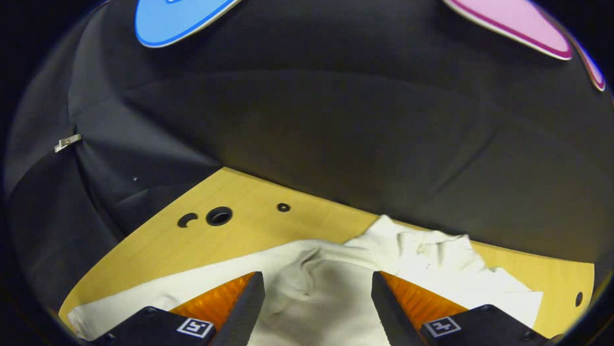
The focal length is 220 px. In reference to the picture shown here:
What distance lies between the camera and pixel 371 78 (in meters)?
0.162

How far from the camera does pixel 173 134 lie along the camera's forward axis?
1.380 ft

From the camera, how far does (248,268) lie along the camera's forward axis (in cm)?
23.5

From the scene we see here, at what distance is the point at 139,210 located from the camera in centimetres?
40.1

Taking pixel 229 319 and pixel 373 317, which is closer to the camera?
pixel 229 319

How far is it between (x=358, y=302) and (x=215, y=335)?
179mm

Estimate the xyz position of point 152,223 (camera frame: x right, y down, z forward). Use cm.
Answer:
(-30.0, 10.5, 31.8)

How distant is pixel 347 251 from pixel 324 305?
0.092 metres

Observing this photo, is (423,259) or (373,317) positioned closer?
(373,317)

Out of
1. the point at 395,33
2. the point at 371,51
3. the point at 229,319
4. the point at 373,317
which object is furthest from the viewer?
the point at 373,317

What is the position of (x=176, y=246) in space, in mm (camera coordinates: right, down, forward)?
(-215, 131, 278)

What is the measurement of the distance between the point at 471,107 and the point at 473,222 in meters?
0.202

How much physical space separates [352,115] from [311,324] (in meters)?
0.246

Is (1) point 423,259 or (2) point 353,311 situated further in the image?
(1) point 423,259

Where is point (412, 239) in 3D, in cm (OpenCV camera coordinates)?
(15.5, 10.9, 26.8)

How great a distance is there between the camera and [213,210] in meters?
0.358

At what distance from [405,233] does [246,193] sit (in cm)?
29.8

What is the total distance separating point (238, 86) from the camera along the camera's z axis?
0.753 feet

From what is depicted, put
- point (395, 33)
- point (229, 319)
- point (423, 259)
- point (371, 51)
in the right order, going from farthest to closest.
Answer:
point (423, 259) → point (371, 51) → point (395, 33) → point (229, 319)

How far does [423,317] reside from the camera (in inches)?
2.68

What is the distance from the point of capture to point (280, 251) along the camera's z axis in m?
0.253

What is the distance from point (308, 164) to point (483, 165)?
0.229 meters

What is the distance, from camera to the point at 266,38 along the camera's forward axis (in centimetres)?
15.9
